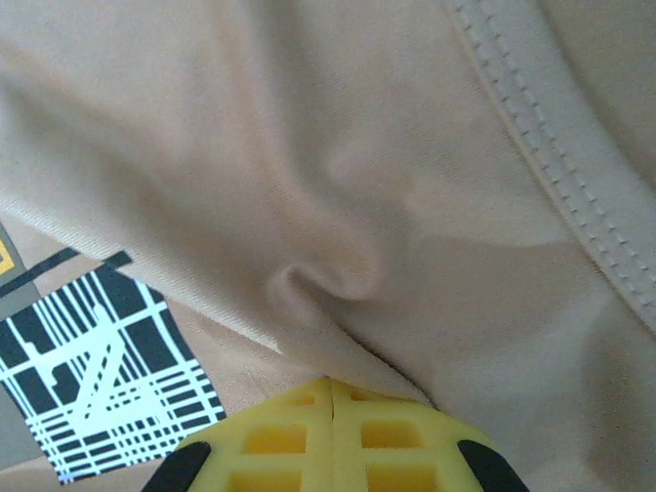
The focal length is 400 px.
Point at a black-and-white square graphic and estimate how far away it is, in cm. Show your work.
Location: (106, 381)
Edge pixels: (55, 292), (149, 459)
Size in pixels = sqrt((149 - 55)^2 + (459 - 292)^2) = 192 px
True size ≈ 5.3 cm
Depth = focal length * true size / size in pixels = 400 * 5.3 / 192 = 11.0 cm
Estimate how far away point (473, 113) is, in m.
0.07
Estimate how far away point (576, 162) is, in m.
0.07
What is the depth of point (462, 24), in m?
0.07
